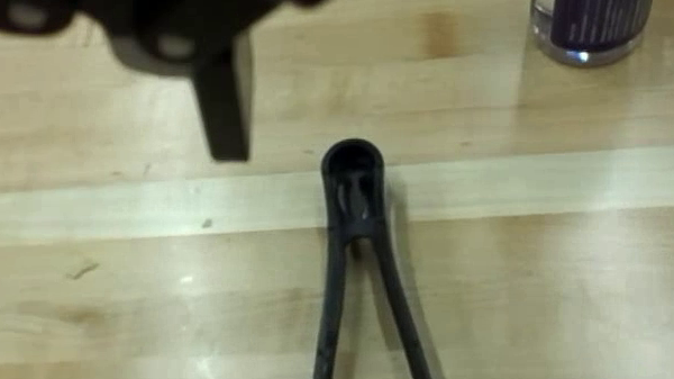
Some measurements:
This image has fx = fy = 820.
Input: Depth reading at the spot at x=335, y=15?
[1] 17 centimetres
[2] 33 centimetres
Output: [2]
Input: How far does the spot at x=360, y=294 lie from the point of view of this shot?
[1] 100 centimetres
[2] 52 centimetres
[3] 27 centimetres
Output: [3]
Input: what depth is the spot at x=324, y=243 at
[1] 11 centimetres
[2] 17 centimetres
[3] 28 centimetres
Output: [3]
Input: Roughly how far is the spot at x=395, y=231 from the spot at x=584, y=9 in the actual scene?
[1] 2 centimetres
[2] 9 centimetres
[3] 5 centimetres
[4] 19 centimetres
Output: [2]
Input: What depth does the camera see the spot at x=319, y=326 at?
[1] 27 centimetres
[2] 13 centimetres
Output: [1]
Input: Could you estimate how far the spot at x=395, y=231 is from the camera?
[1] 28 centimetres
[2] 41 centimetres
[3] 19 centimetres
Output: [1]
